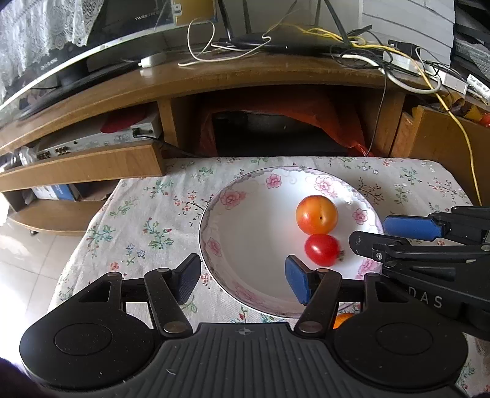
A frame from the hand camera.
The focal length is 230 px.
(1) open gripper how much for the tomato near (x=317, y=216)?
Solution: 42 mm wide.
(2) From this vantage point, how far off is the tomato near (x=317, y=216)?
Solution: About 211 mm.
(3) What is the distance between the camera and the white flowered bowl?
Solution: Roughly 246 mm.
